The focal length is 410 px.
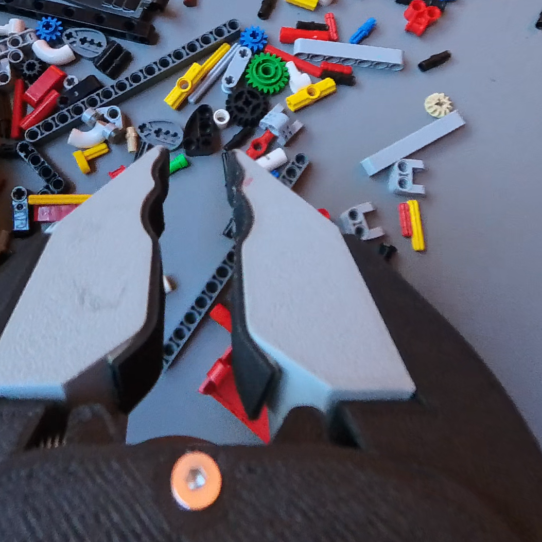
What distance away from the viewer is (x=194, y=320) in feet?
0.619

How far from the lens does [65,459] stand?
0.053 m

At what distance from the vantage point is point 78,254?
0.083 meters

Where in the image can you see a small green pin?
[177, 162]

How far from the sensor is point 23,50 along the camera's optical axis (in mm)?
170

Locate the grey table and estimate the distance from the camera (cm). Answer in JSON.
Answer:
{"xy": [508, 286], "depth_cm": 21.8}

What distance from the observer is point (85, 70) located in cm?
18.1

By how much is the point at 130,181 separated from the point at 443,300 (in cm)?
16.1

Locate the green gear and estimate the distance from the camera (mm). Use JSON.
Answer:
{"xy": [266, 72], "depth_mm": 193}

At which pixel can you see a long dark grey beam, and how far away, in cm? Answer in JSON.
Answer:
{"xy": [134, 80], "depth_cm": 18.1}

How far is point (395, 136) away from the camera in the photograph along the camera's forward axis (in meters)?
0.210

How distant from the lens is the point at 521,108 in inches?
8.72

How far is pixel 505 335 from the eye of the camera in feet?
0.713

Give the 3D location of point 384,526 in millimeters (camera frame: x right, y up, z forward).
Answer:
(11, -27, 56)

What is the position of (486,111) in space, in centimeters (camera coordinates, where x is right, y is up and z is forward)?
(10.6, 8.3, 21.8)
